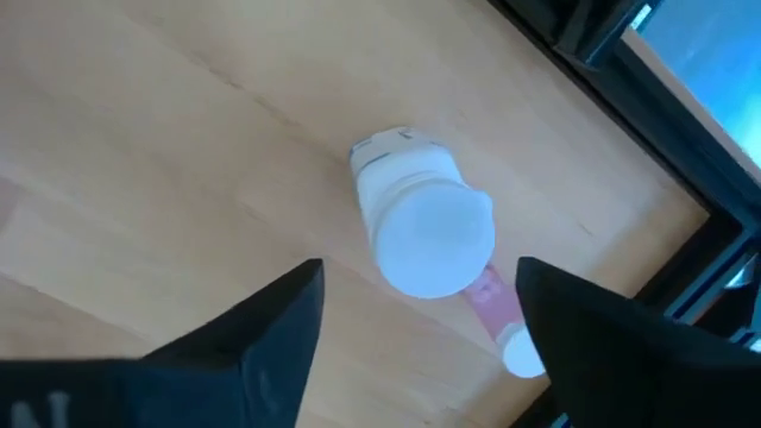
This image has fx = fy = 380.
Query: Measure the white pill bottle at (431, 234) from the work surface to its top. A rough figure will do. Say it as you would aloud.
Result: eight centimetres
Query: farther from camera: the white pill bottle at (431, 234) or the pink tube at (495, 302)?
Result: the pink tube
